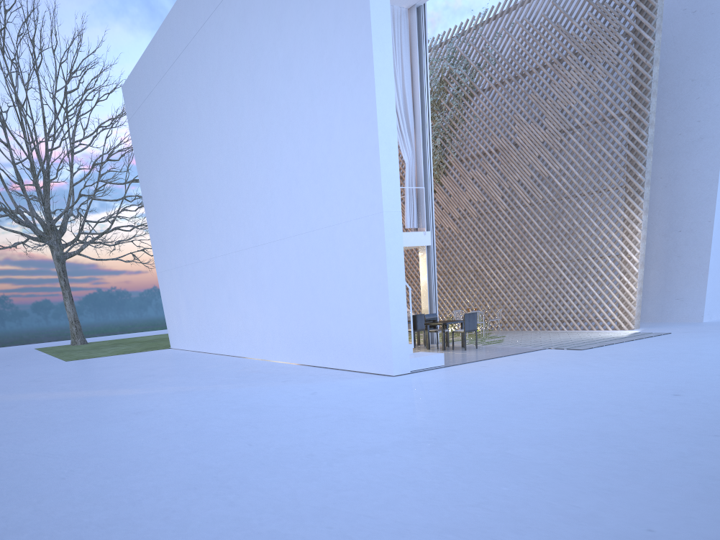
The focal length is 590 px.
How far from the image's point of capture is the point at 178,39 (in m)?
9.36

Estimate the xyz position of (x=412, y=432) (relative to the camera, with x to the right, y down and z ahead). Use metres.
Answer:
(0.30, 0.87, 3.30)

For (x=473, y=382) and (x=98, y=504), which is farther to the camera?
(x=473, y=382)

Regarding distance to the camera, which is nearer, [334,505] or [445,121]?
[334,505]

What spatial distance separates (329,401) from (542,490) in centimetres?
256

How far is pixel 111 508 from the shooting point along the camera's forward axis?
93.4 inches

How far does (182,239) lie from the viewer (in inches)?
410

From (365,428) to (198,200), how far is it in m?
6.71

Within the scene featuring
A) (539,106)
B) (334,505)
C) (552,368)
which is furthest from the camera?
(539,106)

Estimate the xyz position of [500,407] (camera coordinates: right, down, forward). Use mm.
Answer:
(908, 831, 3791)

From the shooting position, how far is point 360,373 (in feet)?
19.7

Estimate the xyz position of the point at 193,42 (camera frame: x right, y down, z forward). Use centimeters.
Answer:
(-205, -259, 892)

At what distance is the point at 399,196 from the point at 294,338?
92.5 inches

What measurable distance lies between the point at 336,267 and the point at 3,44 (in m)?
14.0

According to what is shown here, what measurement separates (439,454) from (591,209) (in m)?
6.36

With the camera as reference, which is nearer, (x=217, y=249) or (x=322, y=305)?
(x=322, y=305)

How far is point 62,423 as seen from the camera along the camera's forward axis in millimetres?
4552

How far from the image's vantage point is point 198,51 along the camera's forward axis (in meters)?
8.81

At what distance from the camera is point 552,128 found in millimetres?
8911

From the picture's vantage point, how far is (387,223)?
18.4 feet

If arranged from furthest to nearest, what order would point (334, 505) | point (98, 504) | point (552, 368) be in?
point (552, 368)
point (98, 504)
point (334, 505)

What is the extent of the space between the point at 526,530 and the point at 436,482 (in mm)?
625

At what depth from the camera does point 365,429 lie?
3472 millimetres
